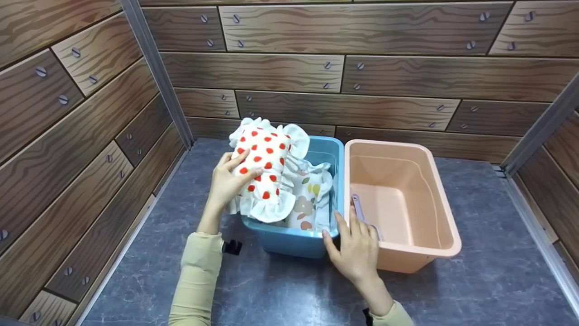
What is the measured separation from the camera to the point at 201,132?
3.326ft

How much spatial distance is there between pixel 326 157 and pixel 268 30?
40.6cm

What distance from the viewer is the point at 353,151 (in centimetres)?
72.8

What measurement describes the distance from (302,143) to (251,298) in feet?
1.299

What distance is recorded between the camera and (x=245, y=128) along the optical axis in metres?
0.592

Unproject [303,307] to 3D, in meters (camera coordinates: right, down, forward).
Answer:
(0.054, 0.351, 0.575)

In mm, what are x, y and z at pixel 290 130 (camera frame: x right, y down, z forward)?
(26, -68, 624)

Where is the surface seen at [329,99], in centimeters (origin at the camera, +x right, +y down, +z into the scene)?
(16.1, -19.0, 80.8)

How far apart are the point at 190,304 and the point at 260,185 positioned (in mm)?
245

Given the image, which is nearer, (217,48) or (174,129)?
(217,48)

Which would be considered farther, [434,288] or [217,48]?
[217,48]

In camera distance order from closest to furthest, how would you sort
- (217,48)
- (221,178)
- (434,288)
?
1. (221,178)
2. (434,288)
3. (217,48)

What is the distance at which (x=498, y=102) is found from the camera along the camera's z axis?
2.361 ft

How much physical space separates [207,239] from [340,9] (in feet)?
2.016

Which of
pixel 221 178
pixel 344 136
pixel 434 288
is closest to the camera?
pixel 221 178

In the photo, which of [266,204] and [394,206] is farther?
[394,206]

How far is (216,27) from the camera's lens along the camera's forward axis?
27.54 inches

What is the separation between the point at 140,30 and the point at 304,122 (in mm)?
581

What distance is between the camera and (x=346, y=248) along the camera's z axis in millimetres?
476

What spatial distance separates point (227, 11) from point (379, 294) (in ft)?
2.457

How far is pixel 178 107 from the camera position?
0.925 metres

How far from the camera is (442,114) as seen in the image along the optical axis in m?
0.769

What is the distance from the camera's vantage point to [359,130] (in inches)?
34.19
